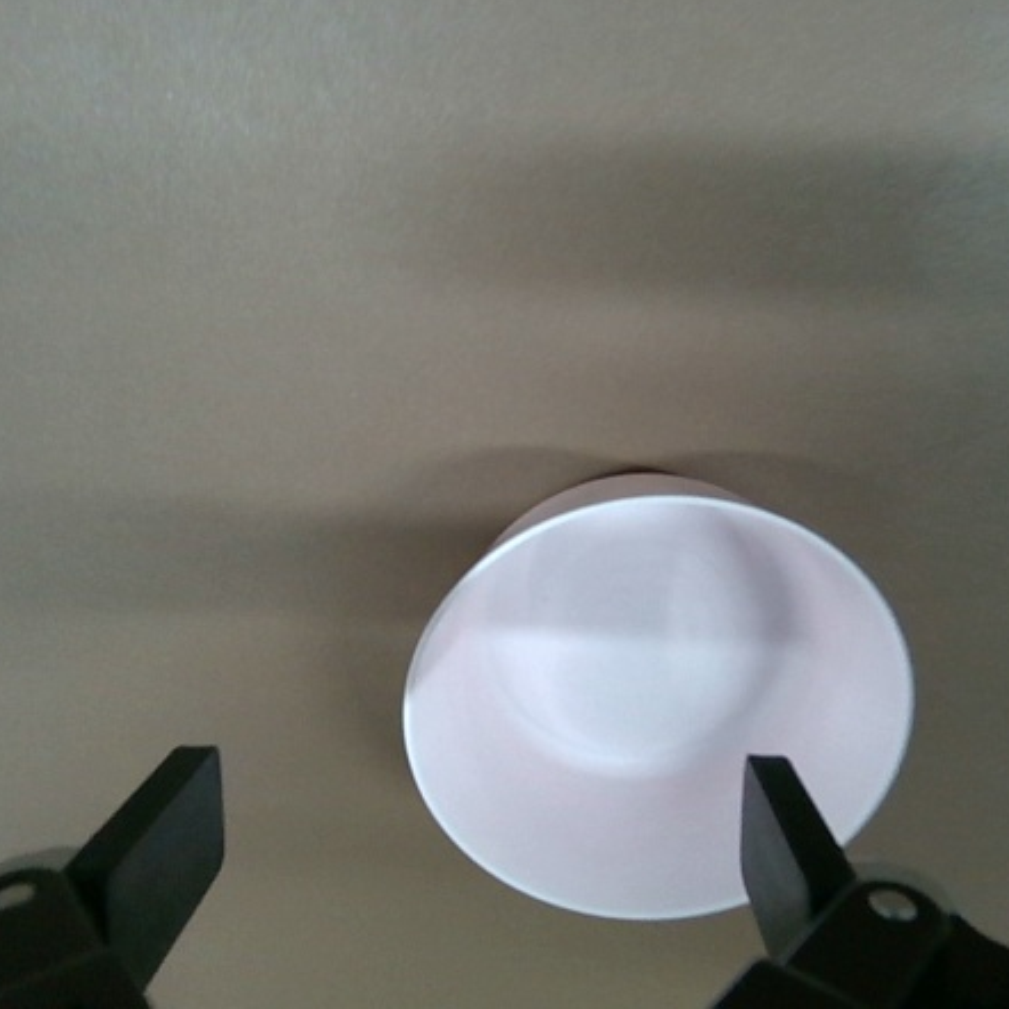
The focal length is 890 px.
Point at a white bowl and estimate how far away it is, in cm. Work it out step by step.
Pixel: (656, 631)
Edges: (567, 906), (749, 505)
Size in pixels = sqrt((749 - 567)^2 + (906 - 505)^2) = 440 px
Physical size ≈ 11.4 cm
Distance from the camera = focal length * physical size / size in pixels = 890 * 11.4 / 440 = 23.1 cm
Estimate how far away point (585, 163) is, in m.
0.20
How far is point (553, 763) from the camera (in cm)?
25.5
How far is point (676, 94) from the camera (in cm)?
20.0
